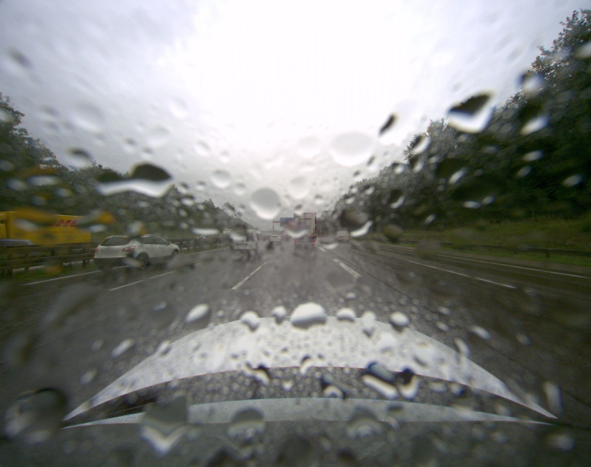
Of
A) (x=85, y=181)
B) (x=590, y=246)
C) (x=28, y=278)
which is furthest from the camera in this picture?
(x=85, y=181)

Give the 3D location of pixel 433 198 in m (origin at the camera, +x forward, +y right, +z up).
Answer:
(38.77, 23.49, 5.80)

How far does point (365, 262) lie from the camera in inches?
450

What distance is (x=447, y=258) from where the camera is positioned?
510 inches

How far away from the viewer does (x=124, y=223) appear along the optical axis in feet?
191

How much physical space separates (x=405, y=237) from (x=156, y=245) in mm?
32056

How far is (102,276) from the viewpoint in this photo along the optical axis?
8939mm

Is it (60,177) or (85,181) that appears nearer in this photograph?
(85,181)

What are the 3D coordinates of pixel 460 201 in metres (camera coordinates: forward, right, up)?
(27.63, 20.05, 3.83)

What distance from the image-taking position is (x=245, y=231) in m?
14.7

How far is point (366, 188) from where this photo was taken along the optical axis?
77.2m

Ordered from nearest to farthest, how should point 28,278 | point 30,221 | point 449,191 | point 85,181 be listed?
point 28,278, point 30,221, point 449,191, point 85,181

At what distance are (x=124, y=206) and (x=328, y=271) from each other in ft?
246

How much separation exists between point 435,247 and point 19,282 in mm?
28835

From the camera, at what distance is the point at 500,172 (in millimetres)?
25216

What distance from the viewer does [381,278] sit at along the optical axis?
753cm

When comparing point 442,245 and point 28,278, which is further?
point 442,245

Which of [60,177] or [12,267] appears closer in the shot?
[12,267]

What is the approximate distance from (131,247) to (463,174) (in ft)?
113

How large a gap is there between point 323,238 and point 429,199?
2776 cm

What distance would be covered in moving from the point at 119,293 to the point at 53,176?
338 ft

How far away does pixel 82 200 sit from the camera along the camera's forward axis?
47.3 m

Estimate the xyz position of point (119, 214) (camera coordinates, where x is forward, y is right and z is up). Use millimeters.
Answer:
(55962, -45503, 4526)
